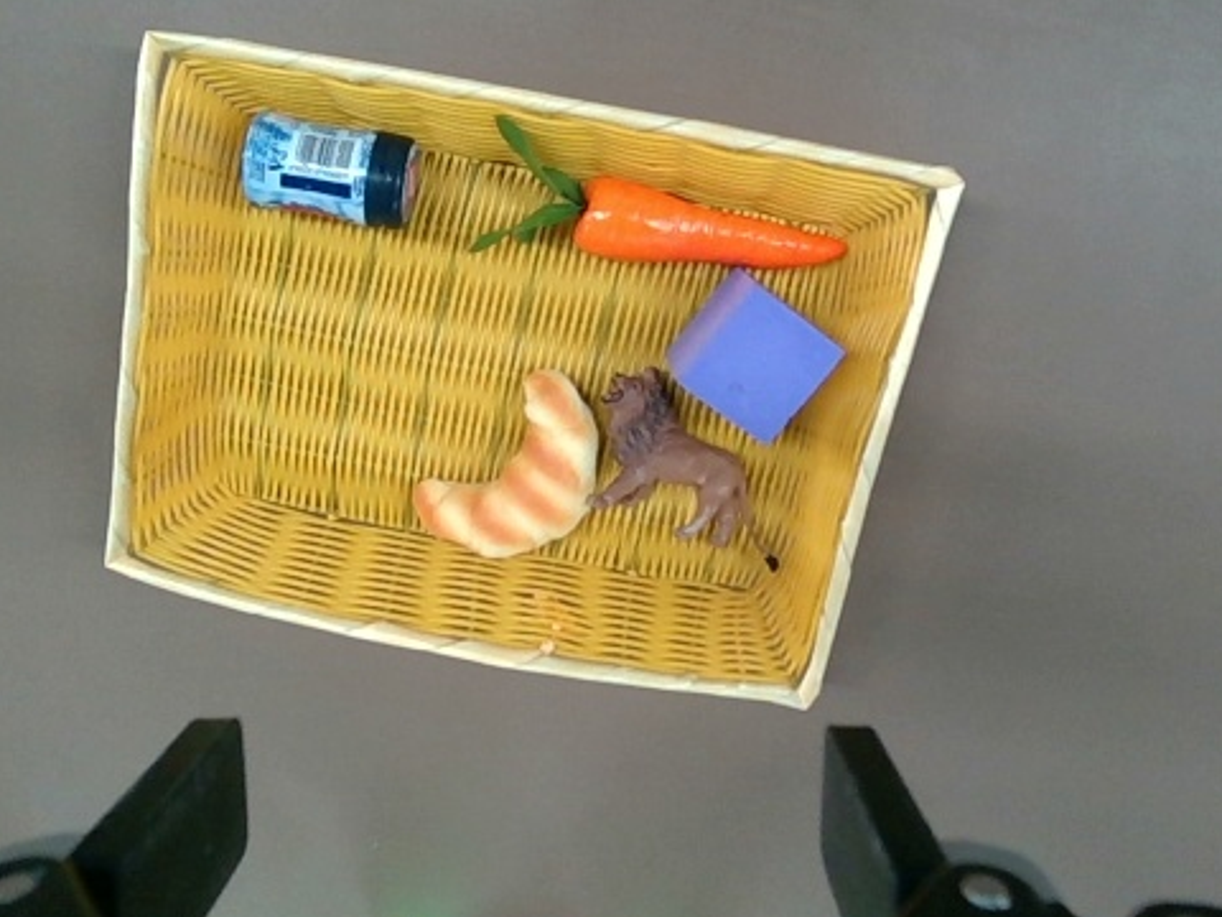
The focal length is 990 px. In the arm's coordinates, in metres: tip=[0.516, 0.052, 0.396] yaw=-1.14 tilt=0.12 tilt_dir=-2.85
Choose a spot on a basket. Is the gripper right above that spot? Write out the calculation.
Basket: pixel (316, 365)
Where the gripper would land: (594, 331)
Offset right in the picture ~ -0.156 m
Offset up in the picture ~ -0.019 m
Picture right, in the arm's axes = (cos(yaw), sin(yaw)) = (cos(-1.14), sin(-1.14)) = (0.418, -0.909)
Picture up, in the arm's axes = (-sin(yaw), cos(yaw)) = (0.909, 0.418)
Move = offset right * picture right + offset up * picture up = -0.156 * (0.418, -0.909) + (-0.019) * (0.909, 0.418) = (-0.082, 0.134) m
Goal = tip + move = (0.516, 0.052) + (-0.082, 0.134) = (0.434, 0.186) m
Distance to move = sqrt((-0.082)**2 + 0.134**2) = 0.157 m
Lined up (within 0.02 m)? 0.157 >= 0.02, so no
